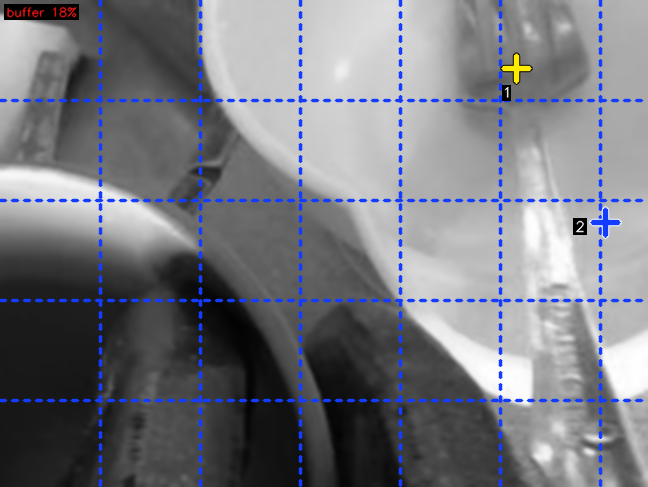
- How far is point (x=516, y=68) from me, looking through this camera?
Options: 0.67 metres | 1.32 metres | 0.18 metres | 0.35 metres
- 0.18 metres
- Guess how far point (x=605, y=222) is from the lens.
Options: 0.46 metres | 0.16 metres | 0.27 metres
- 0.16 metres
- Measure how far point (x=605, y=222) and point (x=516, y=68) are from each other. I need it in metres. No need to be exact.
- 0.04 metres
